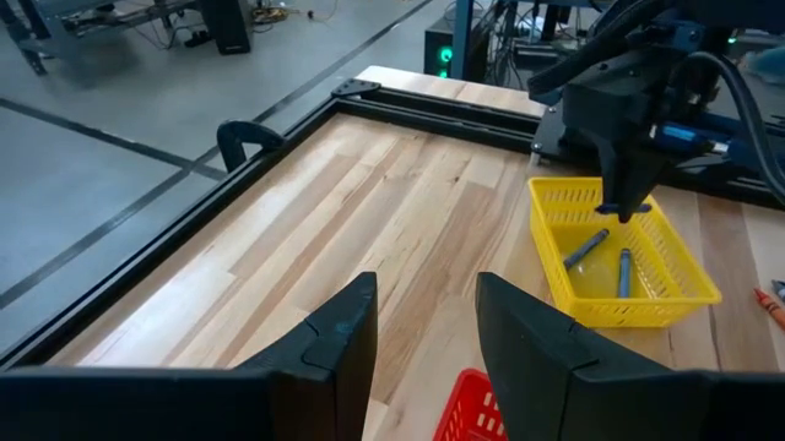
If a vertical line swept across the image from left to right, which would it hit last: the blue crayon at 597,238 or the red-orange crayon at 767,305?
the red-orange crayon

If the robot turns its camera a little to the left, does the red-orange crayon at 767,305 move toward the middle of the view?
no

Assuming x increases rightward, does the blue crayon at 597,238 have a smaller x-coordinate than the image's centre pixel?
no

